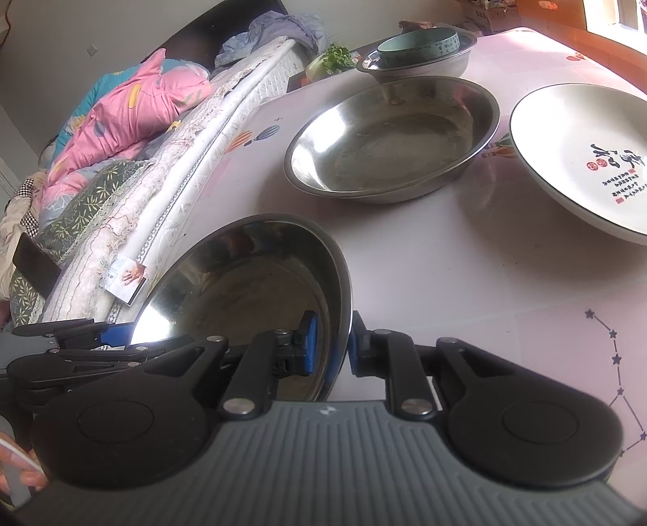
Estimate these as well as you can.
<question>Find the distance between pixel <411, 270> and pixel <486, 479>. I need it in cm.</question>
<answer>15.3 cm</answer>
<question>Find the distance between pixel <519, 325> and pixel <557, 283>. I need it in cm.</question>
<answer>3.5 cm</answer>
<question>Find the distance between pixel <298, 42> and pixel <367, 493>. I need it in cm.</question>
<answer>175.9 cm</answer>
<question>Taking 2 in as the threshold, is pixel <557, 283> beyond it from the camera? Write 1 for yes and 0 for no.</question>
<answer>1</answer>
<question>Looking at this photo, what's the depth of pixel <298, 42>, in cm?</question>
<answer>136.1 cm</answer>
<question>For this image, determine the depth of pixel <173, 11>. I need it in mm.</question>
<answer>1352 mm</answer>
